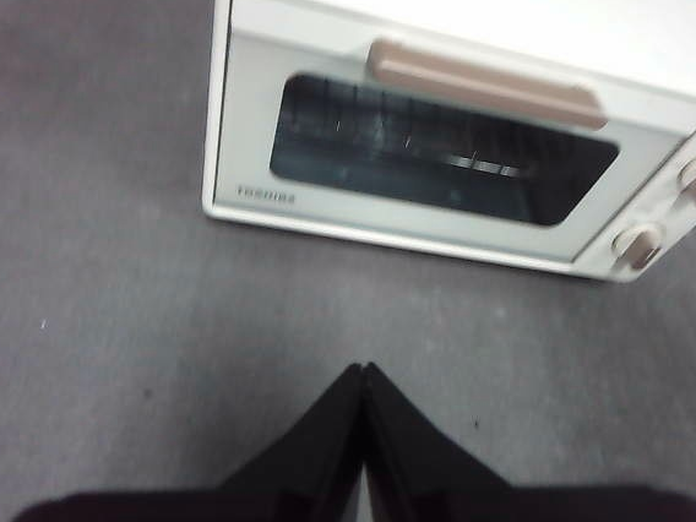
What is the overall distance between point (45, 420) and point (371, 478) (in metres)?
0.28

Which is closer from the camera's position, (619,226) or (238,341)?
(238,341)

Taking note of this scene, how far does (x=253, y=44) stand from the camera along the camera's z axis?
310mm

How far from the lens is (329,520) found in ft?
0.27

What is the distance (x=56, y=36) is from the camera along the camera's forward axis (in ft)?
1.71

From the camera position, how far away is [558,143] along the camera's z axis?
35.8cm

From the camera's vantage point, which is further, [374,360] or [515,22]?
[374,360]

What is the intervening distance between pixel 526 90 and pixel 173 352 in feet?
0.87

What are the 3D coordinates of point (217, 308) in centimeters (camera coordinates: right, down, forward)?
(-9.1, 3.3, 39.1)

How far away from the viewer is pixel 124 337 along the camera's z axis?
36.1 cm

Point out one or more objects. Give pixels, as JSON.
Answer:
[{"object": "oven", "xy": [451, 146]}]

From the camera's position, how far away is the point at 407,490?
0.08 m

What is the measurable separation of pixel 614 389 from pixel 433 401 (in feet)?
0.52

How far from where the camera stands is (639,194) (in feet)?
1.26

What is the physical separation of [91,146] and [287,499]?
45.3 cm

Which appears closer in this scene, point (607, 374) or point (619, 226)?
point (619, 226)

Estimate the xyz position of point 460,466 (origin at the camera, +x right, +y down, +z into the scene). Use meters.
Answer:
(0.017, 0.031, 0.084)

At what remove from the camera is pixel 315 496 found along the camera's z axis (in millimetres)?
76
